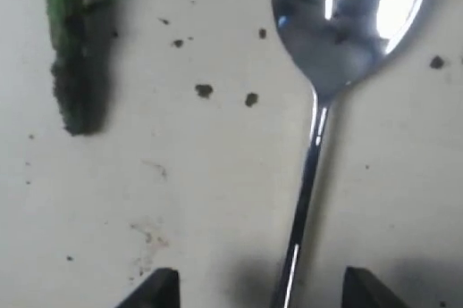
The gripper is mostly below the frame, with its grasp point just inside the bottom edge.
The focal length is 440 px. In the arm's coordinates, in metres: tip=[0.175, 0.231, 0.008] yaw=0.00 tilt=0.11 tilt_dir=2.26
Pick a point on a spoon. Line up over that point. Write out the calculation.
Spoon: pixel (324, 120)
Going straight down, the gripper lands at: (265, 270)
Error right in the picture ≈ 0.016 m
Error up in the picture ≈ 0.047 m
Picture right, in the arm's axes = (cos(yaw), sin(yaw)) = (cos(0.00), sin(0.00)) = (1.000, 0.000)
Picture up, in the arm's axes = (-sin(yaw), cos(yaw)) = (0.000, 1.000)
Move = error right · picture right + error up · picture up = 0.016 · (1.000, 0.000) + 0.047 · (0.000, 1.000) = (0.016, 0.047) m
Target = tip + move = (0.175, 0.231) + (0.016, 0.047) = (0.191, 0.278) m
Distance to move = √(0.016² + 0.047²) = 0.050 m
Lined up before the move (within 0.02 m)? 0.050 ≥ 0.02, so no
